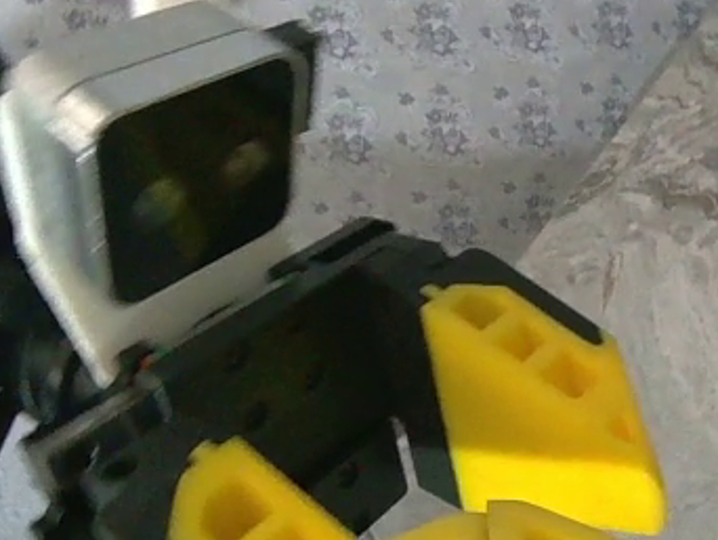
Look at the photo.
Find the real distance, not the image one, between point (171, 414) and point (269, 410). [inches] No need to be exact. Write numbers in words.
One inch

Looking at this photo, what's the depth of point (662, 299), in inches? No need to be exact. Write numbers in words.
Twenty-one inches

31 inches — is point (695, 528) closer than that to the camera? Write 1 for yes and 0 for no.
1

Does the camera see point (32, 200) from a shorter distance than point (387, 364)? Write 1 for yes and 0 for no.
1

